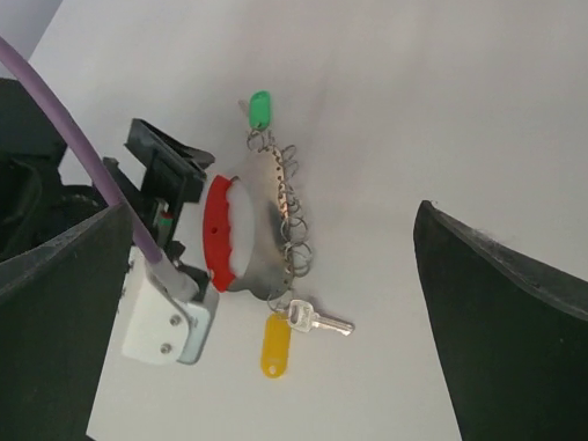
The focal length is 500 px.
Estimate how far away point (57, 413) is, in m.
0.10
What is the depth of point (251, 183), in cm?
47.8
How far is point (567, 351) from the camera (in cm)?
7.3
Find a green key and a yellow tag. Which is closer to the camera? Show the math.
Green key: pixel (259, 105), depth ~ 51.5 cm
Yellow tag: pixel (277, 324), depth ~ 40.3 cm
Depths: 40.3 < 51.5
Answer: yellow tag
